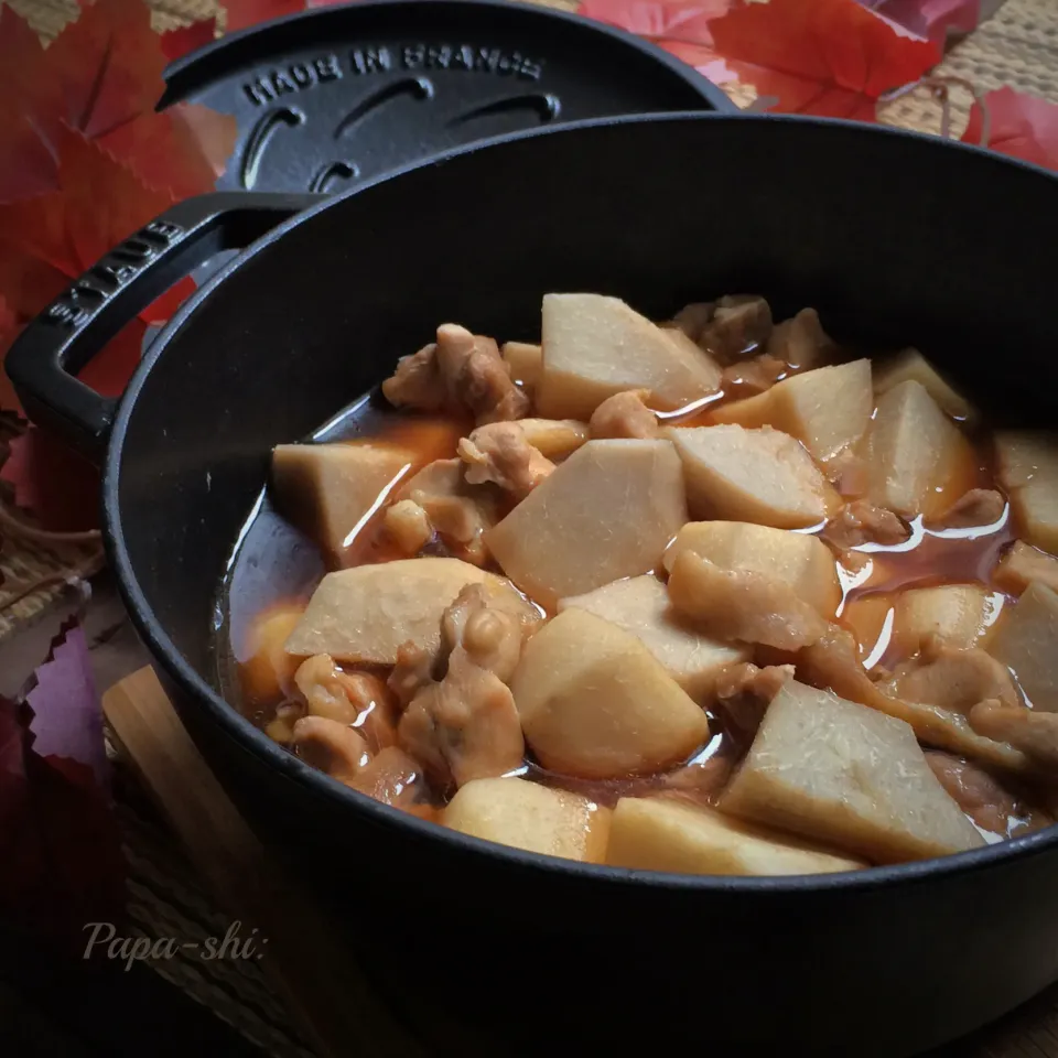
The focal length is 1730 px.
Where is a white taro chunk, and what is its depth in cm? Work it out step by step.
Location: (845, 781)
Endpoints: (755, 740), (982, 841)
Apparent size = √((982 − 755)² + (841 − 740)²) = 248 px
Physical size ≈ 5.0 cm
Depth = focal length × physical size ÷ apparent size = 1730 × 5.0 ÷ 248 = 34.9 cm
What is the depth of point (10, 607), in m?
0.471
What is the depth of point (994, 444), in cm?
46.3
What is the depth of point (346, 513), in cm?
44.5
